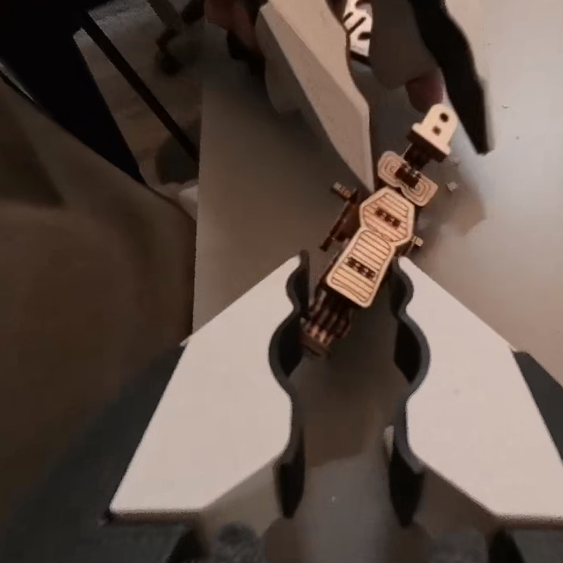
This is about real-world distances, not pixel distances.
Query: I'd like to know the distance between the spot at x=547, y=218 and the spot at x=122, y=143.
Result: approx. 40.6 cm
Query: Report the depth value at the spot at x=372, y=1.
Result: approx. 18.6 cm
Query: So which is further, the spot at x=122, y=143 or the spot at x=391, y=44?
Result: the spot at x=122, y=143
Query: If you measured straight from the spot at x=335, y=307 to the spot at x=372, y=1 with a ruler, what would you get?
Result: approx. 13.6 cm
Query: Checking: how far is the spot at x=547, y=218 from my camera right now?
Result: approx. 15.9 cm
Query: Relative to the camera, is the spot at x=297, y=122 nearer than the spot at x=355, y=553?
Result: no
